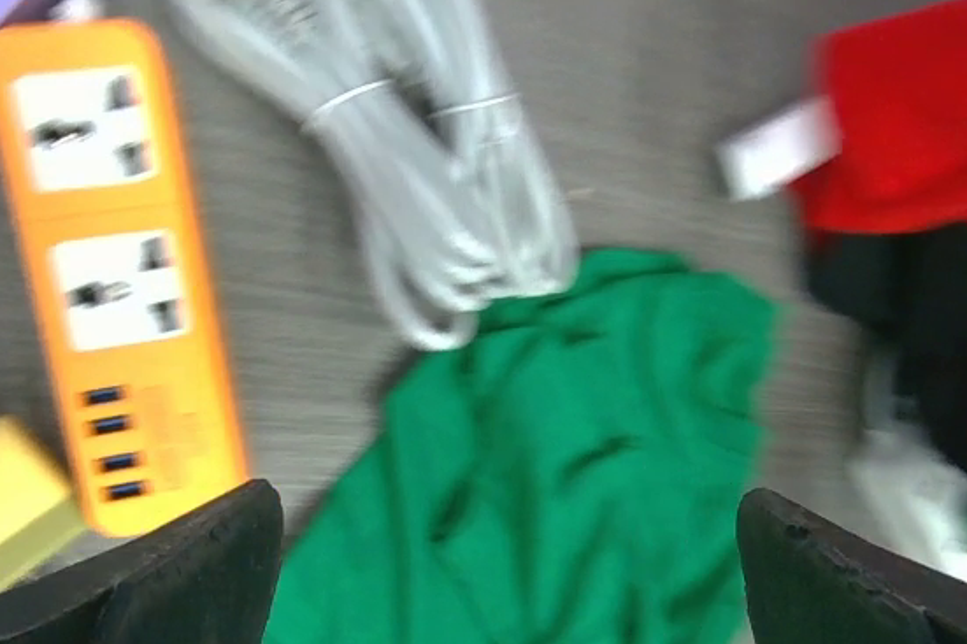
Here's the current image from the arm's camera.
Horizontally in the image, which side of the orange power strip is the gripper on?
Right

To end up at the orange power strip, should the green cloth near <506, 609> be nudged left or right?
Left

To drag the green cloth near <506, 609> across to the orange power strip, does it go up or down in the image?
Up

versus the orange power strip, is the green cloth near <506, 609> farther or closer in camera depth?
Farther

